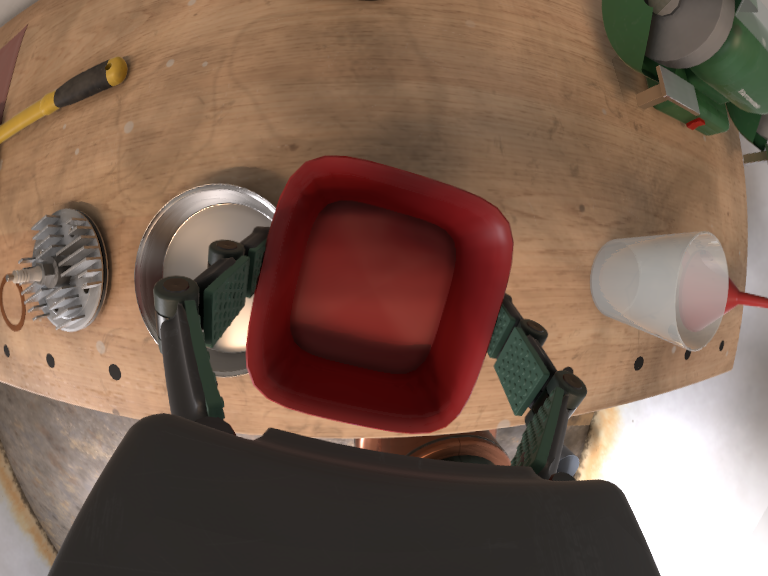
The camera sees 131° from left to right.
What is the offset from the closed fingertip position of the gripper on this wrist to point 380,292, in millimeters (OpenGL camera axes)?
(-1, -3, -43)

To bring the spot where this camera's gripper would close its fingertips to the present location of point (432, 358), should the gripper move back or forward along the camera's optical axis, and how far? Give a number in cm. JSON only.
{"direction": "forward", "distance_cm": 4.1}

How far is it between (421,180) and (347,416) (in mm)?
122

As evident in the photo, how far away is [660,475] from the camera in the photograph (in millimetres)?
833

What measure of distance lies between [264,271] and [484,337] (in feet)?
0.369

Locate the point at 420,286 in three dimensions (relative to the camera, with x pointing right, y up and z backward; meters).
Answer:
(0.023, 0.001, -0.216)

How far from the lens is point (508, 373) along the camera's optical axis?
0.454ft

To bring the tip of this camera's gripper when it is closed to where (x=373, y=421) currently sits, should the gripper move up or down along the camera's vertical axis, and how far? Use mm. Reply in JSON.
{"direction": "down", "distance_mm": 69}

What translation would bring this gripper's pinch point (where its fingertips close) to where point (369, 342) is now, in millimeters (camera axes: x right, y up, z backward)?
(-9, -36, -46)

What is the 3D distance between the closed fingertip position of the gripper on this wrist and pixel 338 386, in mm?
64

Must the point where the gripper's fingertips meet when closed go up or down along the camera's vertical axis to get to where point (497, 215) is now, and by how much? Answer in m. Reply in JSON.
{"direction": "up", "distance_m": 0.035}

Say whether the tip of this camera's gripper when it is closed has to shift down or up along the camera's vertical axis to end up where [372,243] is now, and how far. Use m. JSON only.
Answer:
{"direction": "up", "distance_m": 0.027}

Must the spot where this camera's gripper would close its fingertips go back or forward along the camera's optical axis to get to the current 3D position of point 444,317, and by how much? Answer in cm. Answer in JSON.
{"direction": "forward", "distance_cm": 4.2}

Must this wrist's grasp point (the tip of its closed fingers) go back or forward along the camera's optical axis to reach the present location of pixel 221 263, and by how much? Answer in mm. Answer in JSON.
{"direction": "back", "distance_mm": 50}

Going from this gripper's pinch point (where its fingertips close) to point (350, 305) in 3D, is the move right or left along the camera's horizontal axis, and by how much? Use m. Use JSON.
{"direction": "left", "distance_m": 0.020}

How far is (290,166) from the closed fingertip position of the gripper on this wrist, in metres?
0.160

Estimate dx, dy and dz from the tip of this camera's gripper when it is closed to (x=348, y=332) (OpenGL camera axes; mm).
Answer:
(-22, -29, -44)

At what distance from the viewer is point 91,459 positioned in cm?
113.8

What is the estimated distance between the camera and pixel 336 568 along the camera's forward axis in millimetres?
29
